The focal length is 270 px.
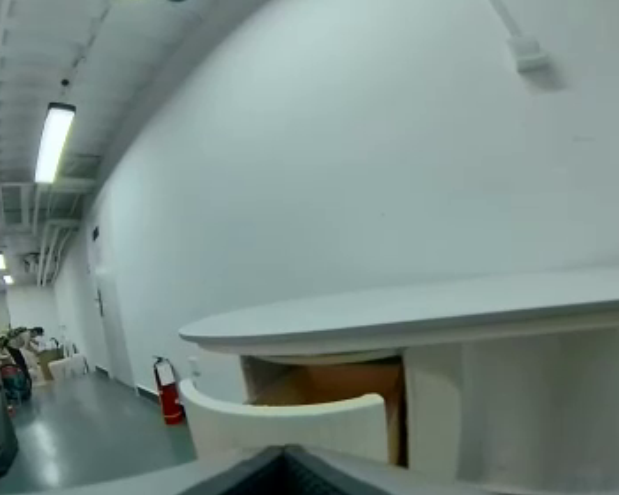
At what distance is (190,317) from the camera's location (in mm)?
1377

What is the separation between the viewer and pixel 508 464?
1.675 ft

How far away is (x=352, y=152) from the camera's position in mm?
867

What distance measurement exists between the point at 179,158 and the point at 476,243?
1.513 metres

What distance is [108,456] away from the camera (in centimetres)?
102.7

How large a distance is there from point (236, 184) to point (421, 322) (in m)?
1.107

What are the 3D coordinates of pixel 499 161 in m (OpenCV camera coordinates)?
(0.490, -0.242, 0.633)

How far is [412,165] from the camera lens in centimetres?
76.2

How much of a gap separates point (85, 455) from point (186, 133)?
6.930 feet

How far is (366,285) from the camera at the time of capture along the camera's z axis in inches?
32.26

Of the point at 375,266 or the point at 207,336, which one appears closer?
the point at 207,336

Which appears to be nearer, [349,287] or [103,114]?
[349,287]

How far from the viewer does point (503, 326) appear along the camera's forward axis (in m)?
0.189

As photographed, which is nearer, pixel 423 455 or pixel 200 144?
pixel 423 455

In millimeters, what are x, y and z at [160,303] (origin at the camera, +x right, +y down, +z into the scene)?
(-998, 340, 1591)

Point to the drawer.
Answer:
(329,382)

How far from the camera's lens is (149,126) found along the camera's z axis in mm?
1732

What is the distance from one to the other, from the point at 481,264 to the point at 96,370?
15.402ft
